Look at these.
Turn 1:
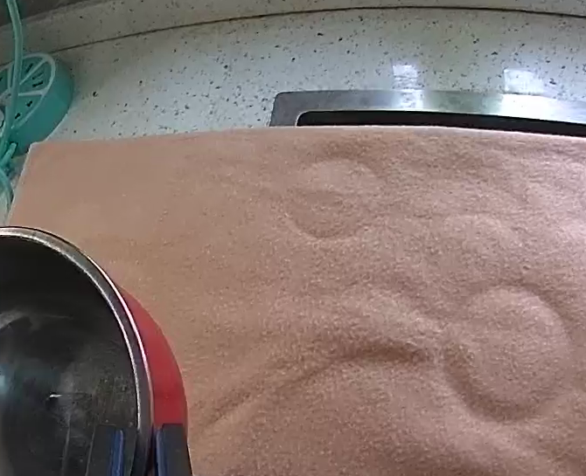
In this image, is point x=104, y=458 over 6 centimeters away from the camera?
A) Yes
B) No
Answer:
A
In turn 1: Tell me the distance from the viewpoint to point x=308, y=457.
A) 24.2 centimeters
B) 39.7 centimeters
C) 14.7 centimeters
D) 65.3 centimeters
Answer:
A
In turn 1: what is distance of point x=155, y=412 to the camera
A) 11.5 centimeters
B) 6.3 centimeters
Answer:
A
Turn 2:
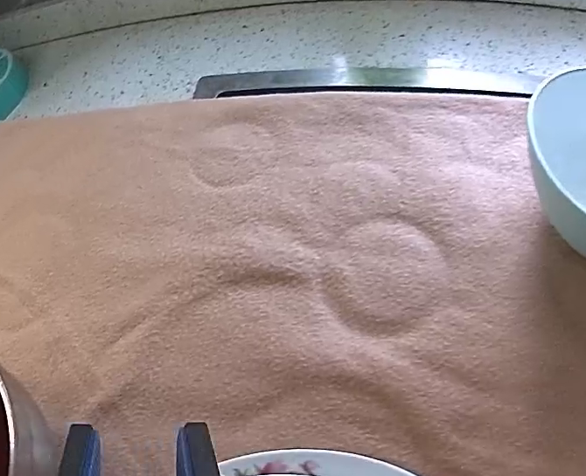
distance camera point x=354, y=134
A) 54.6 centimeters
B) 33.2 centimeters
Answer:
B
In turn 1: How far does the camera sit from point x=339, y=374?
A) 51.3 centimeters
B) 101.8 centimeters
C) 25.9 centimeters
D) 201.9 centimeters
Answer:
C
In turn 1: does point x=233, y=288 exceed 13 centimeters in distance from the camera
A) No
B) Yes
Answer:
B
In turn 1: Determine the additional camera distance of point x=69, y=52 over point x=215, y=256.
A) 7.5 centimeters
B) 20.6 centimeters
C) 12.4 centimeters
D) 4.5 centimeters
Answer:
B
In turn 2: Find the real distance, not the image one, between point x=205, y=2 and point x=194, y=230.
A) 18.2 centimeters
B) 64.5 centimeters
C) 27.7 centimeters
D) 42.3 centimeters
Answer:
C
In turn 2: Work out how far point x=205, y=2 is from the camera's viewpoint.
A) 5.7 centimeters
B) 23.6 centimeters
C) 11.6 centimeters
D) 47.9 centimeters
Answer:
D
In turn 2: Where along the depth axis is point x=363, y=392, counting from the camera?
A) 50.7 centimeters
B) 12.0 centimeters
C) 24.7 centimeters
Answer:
C
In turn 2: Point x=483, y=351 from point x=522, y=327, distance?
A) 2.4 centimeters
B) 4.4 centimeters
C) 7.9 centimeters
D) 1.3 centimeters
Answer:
A
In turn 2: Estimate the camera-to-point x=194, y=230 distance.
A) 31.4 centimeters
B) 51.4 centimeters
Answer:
A
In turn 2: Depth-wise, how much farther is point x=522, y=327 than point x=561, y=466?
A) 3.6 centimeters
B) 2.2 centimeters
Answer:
A
